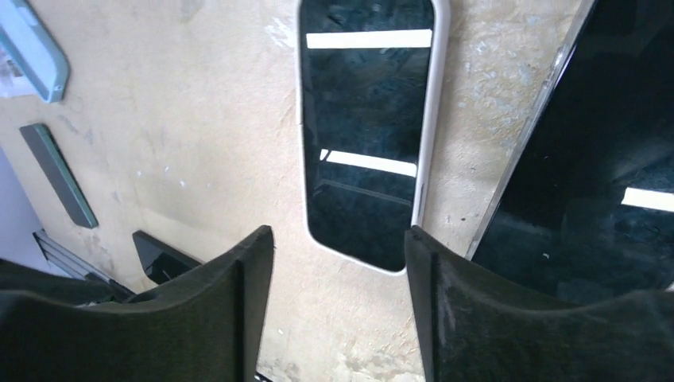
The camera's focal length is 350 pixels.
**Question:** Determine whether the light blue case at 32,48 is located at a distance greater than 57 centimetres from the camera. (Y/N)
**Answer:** N

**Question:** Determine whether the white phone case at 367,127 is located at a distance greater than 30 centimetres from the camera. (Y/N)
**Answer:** N

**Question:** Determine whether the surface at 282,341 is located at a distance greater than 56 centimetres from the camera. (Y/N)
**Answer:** N

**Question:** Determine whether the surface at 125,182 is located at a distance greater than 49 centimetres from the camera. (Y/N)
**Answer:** N

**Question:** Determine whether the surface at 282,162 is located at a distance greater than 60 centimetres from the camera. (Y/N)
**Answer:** N

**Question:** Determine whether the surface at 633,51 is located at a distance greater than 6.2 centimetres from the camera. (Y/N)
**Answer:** Y

